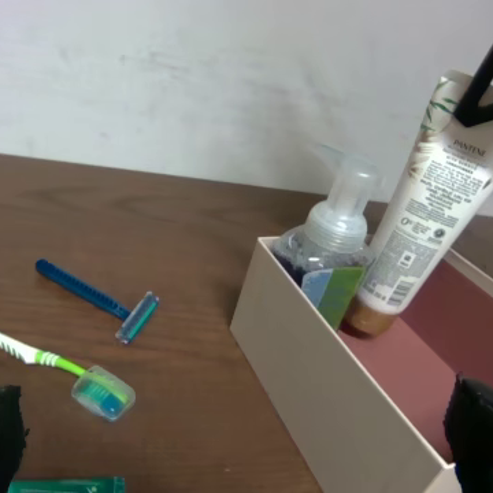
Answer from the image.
Q1. Say whether the tube is less than 630 mm from the pincer tips. Answer yes or no.
A1. Yes

Q2. Okay so which is closer to the fingers, the green toothbrush or the blue handle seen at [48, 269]?
A2. The green toothbrush

Q3. Estimate the left/right move needed to align the gripper with the box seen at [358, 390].
A3. Right: 69 mm

Q4. What's the along-axis gap between the gripper tips and the box?
A4. Approximately 105 mm

